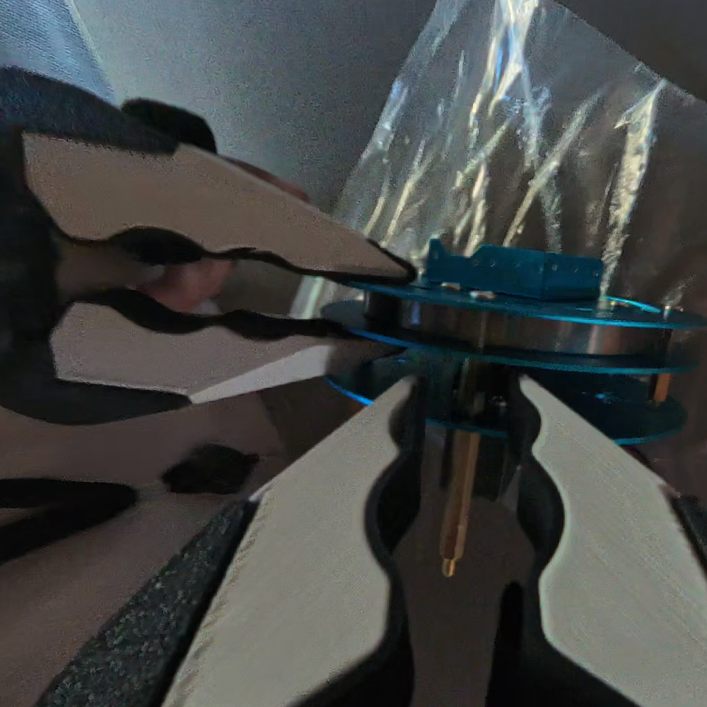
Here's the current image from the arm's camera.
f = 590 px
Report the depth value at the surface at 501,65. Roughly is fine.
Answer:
25 cm
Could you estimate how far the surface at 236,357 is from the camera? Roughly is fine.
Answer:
17 cm
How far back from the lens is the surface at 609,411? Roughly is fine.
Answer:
15 cm
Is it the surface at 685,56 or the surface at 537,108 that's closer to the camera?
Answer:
The surface at 685,56
